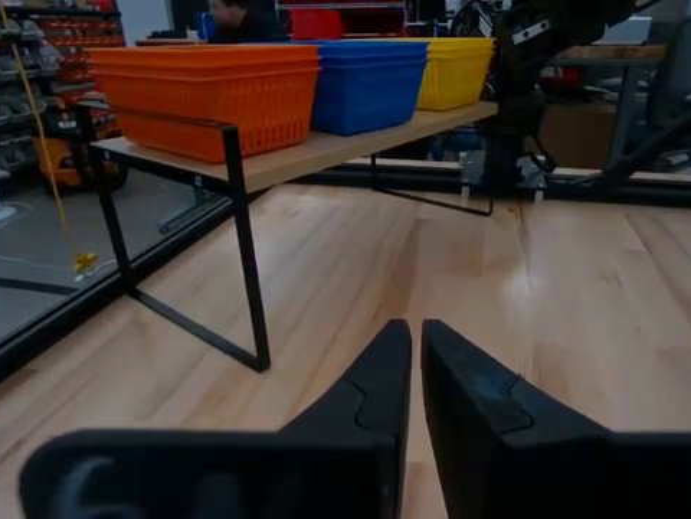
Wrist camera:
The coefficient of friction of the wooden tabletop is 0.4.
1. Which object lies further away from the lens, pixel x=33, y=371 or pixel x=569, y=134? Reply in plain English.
In this photo, of pixel x=33, y=371 and pixel x=569, y=134, the more distant one is pixel x=569, y=134.
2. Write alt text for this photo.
A gripper's view of orange, blue and yellow plastic baskets on a small wooden shelf with a black metal frame, standing on a wooden tabletop.
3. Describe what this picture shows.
Black gripper fingers point across a pale wooden surface towards a raised shelf holding colourful plastic baskets, with a cluttered workshop behind it.
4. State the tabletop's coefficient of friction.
The tabletop's coefficient of friction is 0.4.
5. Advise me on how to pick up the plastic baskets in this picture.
Grip a basket by its rim and lift straight up, keeping it level so it doesn't drag its neighbours off the shelf.
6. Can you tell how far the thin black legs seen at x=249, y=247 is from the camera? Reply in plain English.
Seen from the camera, the thin black legs seen at x=249, y=247 lies at a depth of 31.8 cm.
